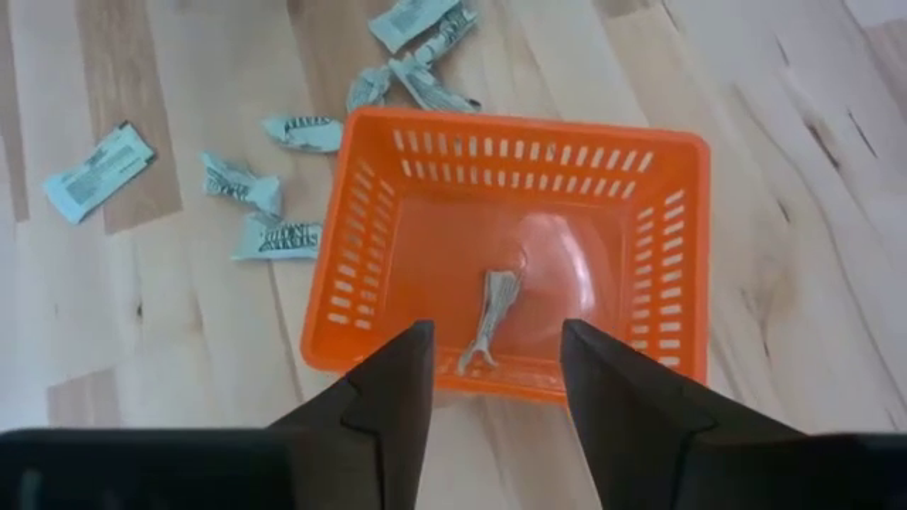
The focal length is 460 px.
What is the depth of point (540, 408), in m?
0.223
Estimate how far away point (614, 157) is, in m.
0.205
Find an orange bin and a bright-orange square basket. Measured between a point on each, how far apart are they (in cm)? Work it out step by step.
Orange bin: at (367, 242), depth ≈ 22.0 cm
Bright-orange square basket: at (512, 248), depth ≈ 24.1 cm
Offset in the image plane ≈ 7.1 cm
Depth offset = 24.1 − 22.0 = 2.1 cm
Total distance = √(offset in the image plane² + depth offset²) = √(7.1² + 2.1²) = 7.4 cm
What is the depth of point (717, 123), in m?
0.249
